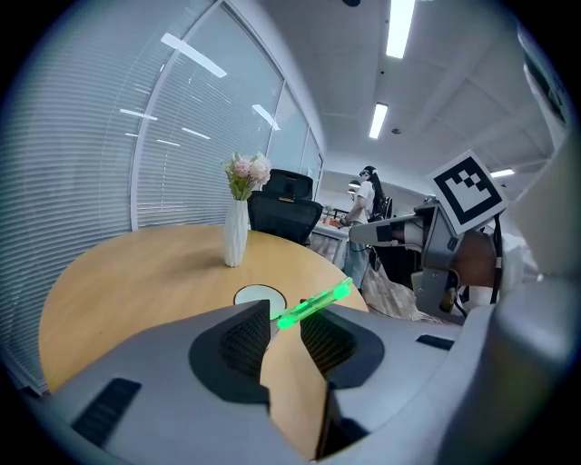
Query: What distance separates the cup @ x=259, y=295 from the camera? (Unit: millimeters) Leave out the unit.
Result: 194
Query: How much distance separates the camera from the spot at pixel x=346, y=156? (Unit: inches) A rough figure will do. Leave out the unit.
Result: 152
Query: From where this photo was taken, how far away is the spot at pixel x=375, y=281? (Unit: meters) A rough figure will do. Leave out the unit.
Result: 2.13
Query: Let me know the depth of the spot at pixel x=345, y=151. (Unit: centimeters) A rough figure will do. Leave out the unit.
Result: 381
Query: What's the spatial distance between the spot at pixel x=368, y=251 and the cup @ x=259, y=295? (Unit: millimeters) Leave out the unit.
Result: 1666
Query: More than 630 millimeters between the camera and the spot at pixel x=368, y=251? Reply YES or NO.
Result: YES
